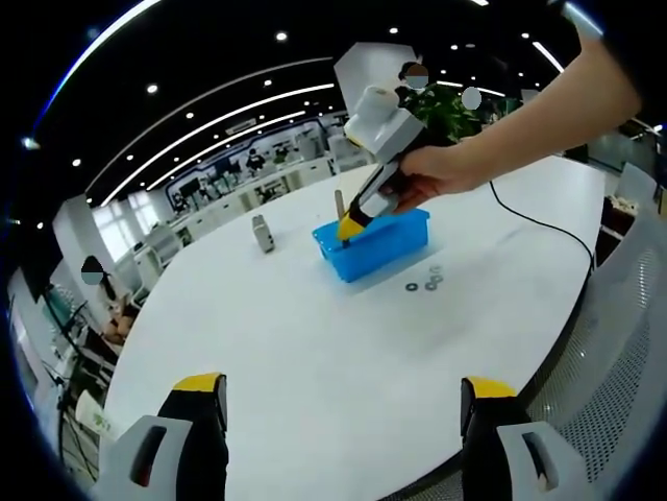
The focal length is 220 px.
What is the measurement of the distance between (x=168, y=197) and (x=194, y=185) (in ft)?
2.897

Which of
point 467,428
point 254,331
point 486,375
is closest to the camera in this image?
point 467,428

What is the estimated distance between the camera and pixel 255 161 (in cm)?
447.4

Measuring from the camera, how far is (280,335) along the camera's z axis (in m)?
0.268

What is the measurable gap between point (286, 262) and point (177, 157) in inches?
235.63

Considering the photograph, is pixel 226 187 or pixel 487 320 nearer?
pixel 487 320

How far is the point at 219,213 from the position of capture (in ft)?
7.468

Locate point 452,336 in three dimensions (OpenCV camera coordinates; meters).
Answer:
(0.109, 0.066, 0.199)

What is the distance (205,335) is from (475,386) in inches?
14.71

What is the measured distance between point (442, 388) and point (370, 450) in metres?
0.081

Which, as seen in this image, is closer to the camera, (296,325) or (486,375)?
(486,375)

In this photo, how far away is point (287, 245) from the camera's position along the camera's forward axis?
0.494 metres

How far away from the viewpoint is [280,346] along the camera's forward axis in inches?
9.94

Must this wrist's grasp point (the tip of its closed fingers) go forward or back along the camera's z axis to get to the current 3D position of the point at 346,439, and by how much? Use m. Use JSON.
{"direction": "forward", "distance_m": 0.029}

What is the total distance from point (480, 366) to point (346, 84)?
13.481 feet

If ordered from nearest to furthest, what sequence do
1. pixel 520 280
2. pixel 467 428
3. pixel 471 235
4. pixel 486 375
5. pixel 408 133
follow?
1. pixel 467 428
2. pixel 486 375
3. pixel 408 133
4. pixel 520 280
5. pixel 471 235

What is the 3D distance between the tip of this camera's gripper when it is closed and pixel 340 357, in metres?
0.108

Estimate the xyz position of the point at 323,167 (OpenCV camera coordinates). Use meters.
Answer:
(-0.287, -1.322, 2.558)

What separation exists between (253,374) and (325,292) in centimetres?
15.2

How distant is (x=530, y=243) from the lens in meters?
0.268

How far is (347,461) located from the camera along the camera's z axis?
0.418ft

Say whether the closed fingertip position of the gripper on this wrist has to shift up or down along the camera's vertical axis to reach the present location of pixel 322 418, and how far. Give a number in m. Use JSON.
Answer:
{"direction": "down", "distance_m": 0.073}

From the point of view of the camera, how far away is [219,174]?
14.226ft

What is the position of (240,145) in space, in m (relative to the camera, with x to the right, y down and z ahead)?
(-2.540, -3.024, 4.191)

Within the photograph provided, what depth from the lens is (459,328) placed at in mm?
205

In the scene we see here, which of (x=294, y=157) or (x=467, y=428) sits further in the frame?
(x=294, y=157)

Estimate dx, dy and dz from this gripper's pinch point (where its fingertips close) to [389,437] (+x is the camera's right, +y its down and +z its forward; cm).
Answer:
(3.1, 7.5, 2.3)
